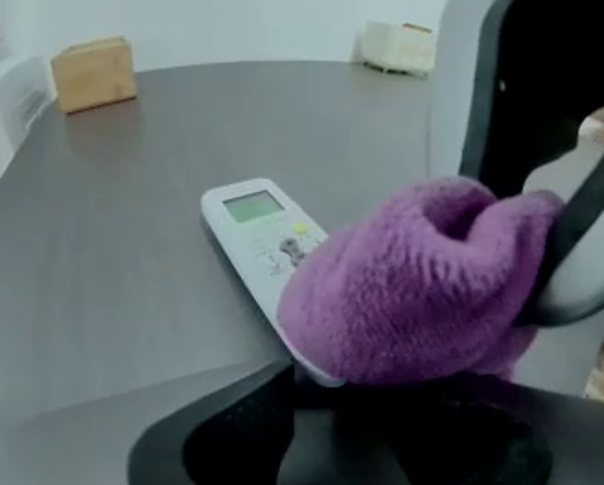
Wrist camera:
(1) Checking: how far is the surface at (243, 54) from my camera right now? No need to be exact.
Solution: 0.60 m.
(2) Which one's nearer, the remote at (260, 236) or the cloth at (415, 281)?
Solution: The cloth.
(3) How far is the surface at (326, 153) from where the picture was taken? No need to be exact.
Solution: 0.25 m.
